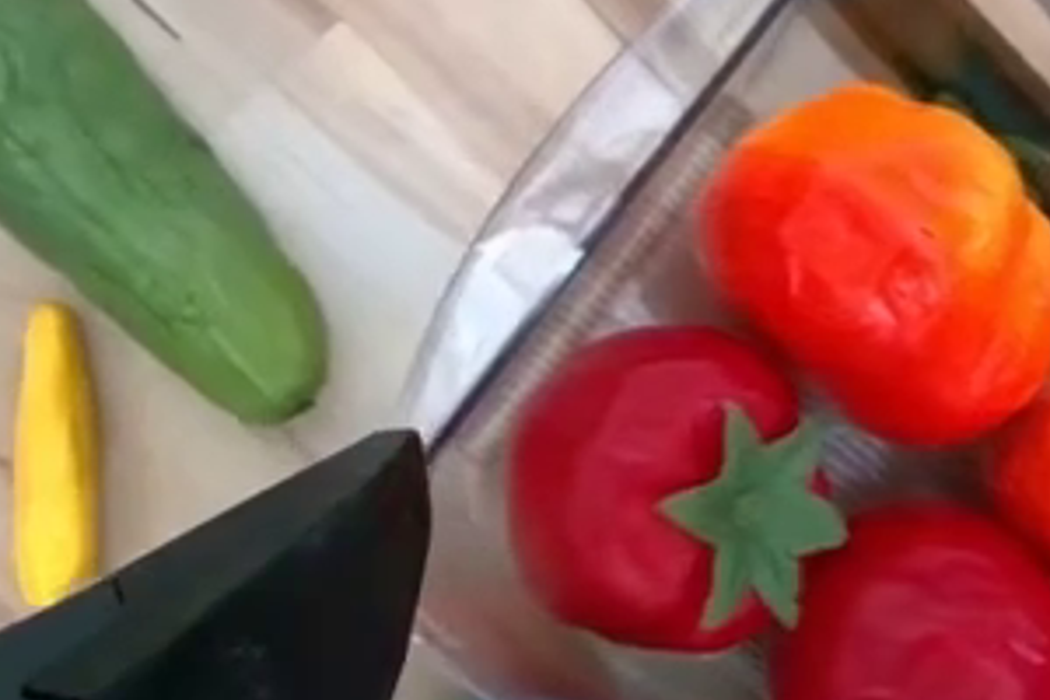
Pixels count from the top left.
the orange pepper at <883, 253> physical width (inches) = 3
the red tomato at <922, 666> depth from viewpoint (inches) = 9
